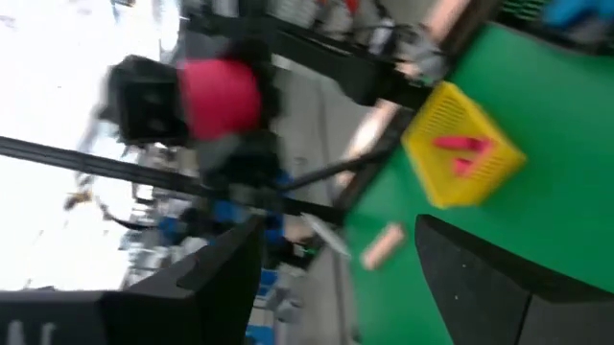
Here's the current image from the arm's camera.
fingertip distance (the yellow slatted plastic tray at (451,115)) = 43 cm
